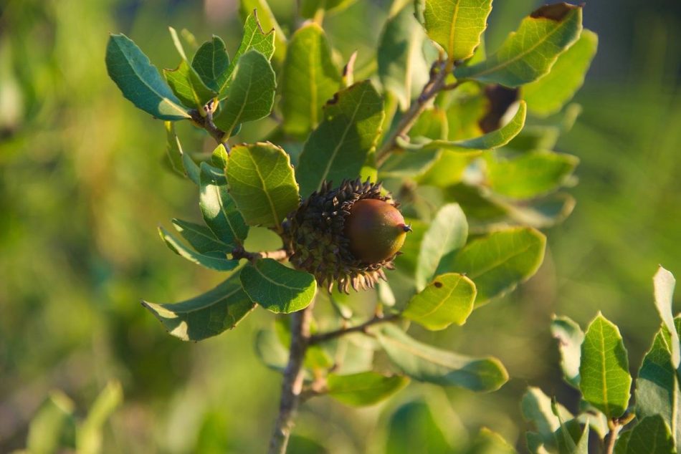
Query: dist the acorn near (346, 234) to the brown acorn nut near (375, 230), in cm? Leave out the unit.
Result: 1
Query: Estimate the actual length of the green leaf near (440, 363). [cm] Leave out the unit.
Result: 4
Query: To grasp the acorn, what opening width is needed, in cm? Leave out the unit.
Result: 3
